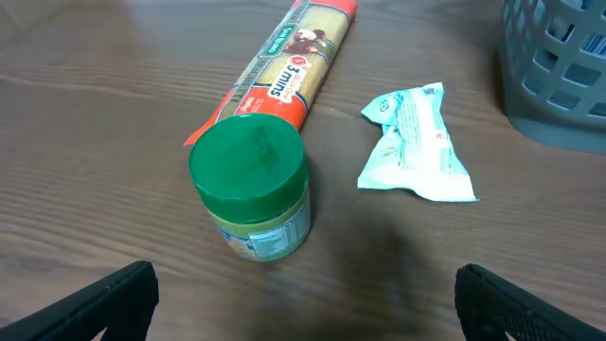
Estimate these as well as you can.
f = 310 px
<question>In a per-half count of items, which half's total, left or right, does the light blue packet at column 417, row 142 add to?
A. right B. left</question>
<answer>A</answer>
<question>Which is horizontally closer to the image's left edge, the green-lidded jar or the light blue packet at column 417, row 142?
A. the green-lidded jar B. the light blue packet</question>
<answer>A</answer>
